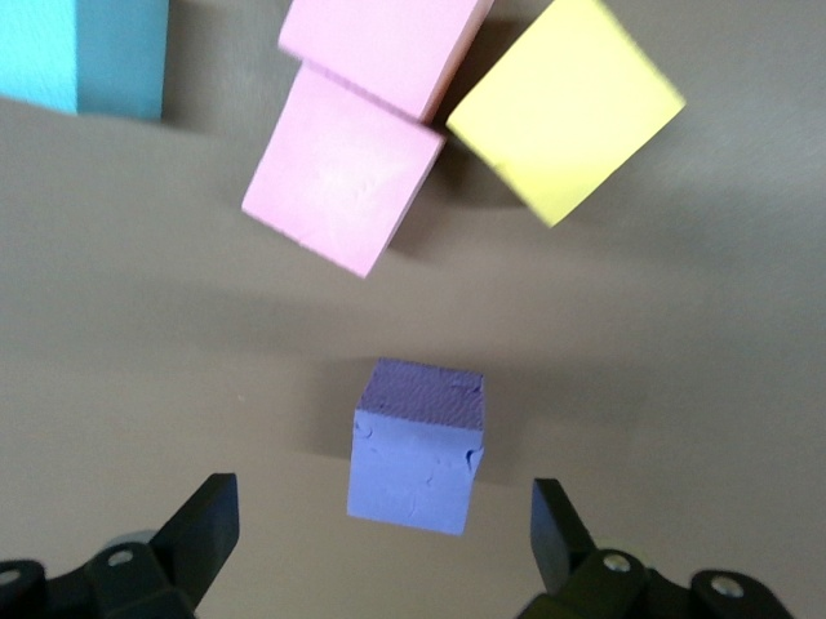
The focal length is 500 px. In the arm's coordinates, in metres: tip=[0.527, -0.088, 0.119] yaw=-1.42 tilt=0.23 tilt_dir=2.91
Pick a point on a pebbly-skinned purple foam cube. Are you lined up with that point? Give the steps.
Pebbly-skinned purple foam cube: at (420, 413)
Spot straight below the gripper: (416, 363)
Error right in the image ≈ 0.005 m
Error up in the image ≈ -0.008 m
Image right, in the arm's axes = (cos(yaw), sin(yaw)) = (cos(-1.42), sin(-1.42)) = (0.150, -0.989)
Image up, in the arm's axes = (-sin(yaw), cos(yaw)) = (0.989, 0.150)
Move = error right × image right + error up × image up = 0.005 × (0.150, -0.989) + (-0.008) × (0.989, 0.150) = (-0.007, -0.006) m
Goal = tip + move = (0.527, -0.088) + (-0.007, -0.006) = (0.520, -0.094) m
Length of the move = √((-0.007)² + (-0.006)²) = 0.009 m
Lined up (within 0.02 m)? 0.009 < 0.02, so yes
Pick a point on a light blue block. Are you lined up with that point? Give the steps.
Light blue block: at (75, 57)
Spot straight below the gripper: (416, 363)
Error right in the image ≈ -0.124 m
Error up in the image ≈ 0.149 m
Image right, in the arm's axes = (cos(yaw), sin(yaw)) = (cos(-1.42), sin(-1.42)) = (0.150, -0.989)
Image up, in the arm's axes = (-sin(yaw), cos(yaw)) = (0.989, 0.150)
Move = error right × image right + error up × image up = -0.124 × (0.150, -0.989) + 0.149 × (0.989, 0.150) = (0.129, 0.145) m
Goal = tip + move = (0.527, -0.088) + (0.129, 0.145) = (0.656, 0.057) m
Length of the move = √(0.129² + 0.145²) = 0.194 m
Lined up (within 0.02 m)? 0.194 ≥ 0.02, so no
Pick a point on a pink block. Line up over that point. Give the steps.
Pink block: at (345, 164)
Spot straight below the gripper: (416, 363)
Error right in the image ≈ -0.022 m
Error up in the image ≈ 0.108 m
Image right, in the arm's axes = (cos(yaw), sin(yaw)) = (cos(-1.42), sin(-1.42)) = (0.150, -0.989)
Image up, in the arm's axes = (-sin(yaw), cos(yaw)) = (0.989, 0.150)
Move = error right × image right + error up × image up = -0.022 × (0.150, -0.989) + 0.108 × (0.989, 0.150) = (0.104, 0.038) m
Goal = tip + move = (0.527, -0.088) + (0.104, 0.038) = (0.631, -0.050) m
Length of the move = √(0.104² + 0.038²) = 0.111 m
Already lined up (within 0.02 m)? 0.111 ≥ 0.02, so no
